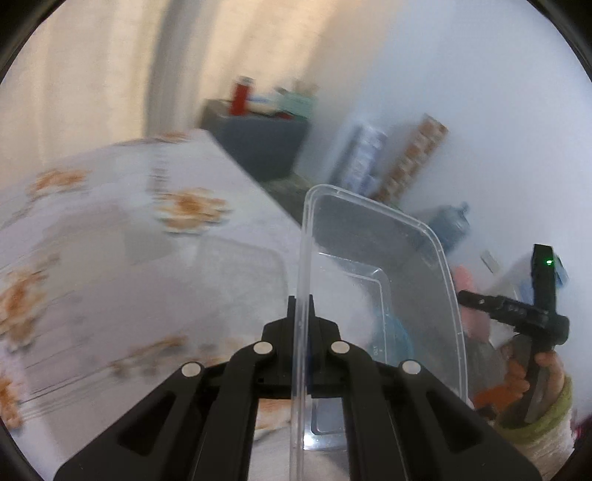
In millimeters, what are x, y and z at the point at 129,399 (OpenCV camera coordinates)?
(-150, 135, 126)

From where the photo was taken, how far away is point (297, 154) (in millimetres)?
1260

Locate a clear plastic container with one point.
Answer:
[384,281]

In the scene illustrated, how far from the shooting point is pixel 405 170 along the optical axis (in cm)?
132.8

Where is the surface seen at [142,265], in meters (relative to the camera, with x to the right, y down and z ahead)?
(-0.181, 0.020, 0.221)

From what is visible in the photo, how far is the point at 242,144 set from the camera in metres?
0.980

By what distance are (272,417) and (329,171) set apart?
1.430 metres

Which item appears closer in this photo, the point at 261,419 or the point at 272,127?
the point at 261,419

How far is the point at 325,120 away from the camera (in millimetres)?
1206

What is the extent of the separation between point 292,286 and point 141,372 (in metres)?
0.201

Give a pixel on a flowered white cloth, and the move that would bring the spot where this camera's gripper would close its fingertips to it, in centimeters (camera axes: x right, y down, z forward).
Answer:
(121, 237), offset (-22.8, -5.0, 10.1)

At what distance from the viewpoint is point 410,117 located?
1.291 meters

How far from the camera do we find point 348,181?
54.07 inches

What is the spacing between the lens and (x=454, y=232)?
3.822 ft

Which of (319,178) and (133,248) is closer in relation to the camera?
(133,248)

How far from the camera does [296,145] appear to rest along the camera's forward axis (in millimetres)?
1196

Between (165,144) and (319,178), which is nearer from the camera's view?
(165,144)

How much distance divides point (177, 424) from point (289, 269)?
0.259 m

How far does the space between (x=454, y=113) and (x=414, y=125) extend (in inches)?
13.30
